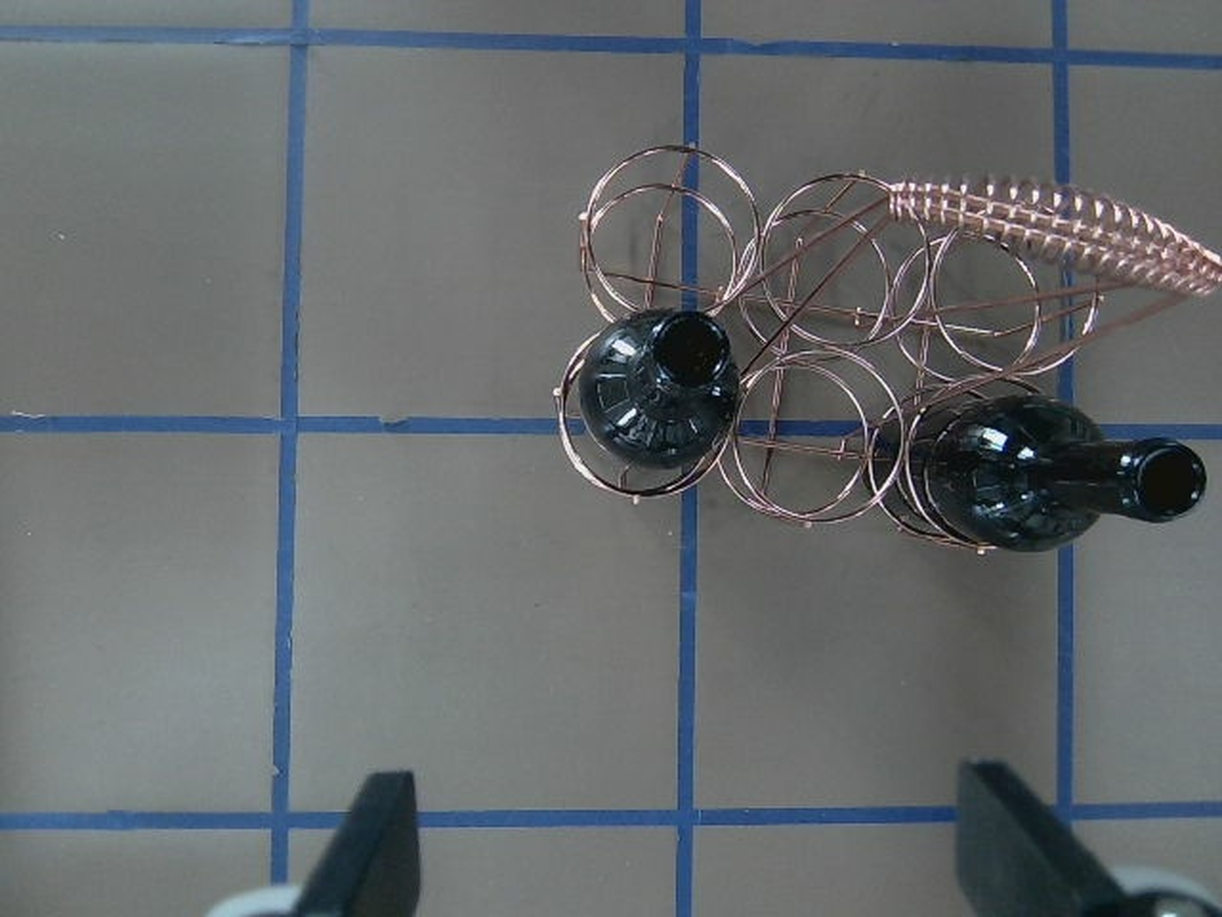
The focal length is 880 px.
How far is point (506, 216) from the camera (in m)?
0.54
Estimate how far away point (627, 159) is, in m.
0.50
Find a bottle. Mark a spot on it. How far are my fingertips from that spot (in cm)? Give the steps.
Where the fingertips would meet: at (681, 785), depth ≈ 16.0 cm
Bottle: at (659, 373), depth ≈ 29.1 cm
Forward = object depth − fingertip depth = 29.1 − 16.0 = 13.1 cm
Right of the fingertips ≈ 0.2 cm
Down from the fingertips ≈ -8.6 cm
Straight-line distance = √(forward² + right² + down²) = √(13.1² + 0.2² + (-8.6)²) = 15.7 cm
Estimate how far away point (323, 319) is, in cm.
53.6
